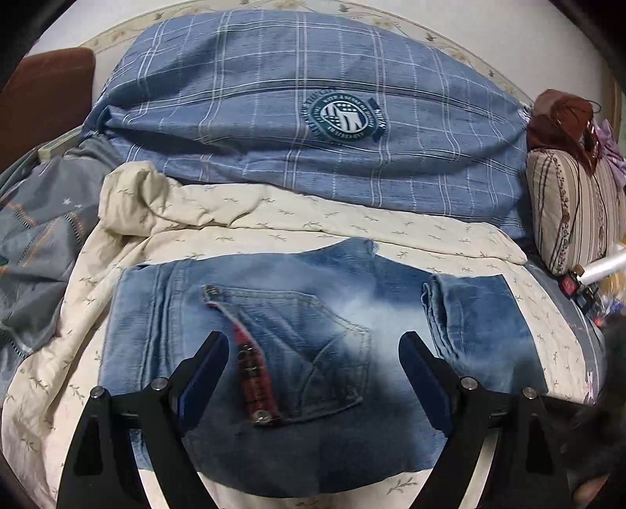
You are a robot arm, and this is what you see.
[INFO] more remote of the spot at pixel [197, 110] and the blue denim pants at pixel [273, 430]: The spot at pixel [197, 110]
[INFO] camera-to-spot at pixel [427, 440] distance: 0.126 m
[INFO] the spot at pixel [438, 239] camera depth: 0.368 m
